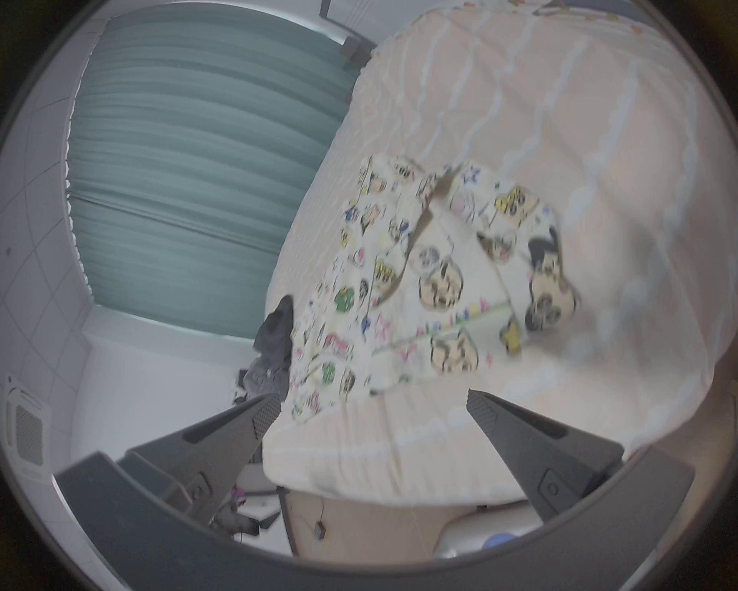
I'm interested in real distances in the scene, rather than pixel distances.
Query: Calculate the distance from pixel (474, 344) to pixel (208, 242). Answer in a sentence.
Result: Pixel (474, 344) and pixel (208, 242) are 209.6 cm apart.
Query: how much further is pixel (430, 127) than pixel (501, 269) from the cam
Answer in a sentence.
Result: The depth offset of pixel (430, 127) relative to pixel (501, 269) is 12.7 cm.
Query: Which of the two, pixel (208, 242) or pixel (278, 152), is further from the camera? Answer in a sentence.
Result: Of pixel (208, 242) and pixel (278, 152), the one sitting further away is pixel (208, 242).
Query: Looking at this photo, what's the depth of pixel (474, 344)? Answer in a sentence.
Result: Seen from the camera, pixel (474, 344) lies at a depth of 13.5 cm.
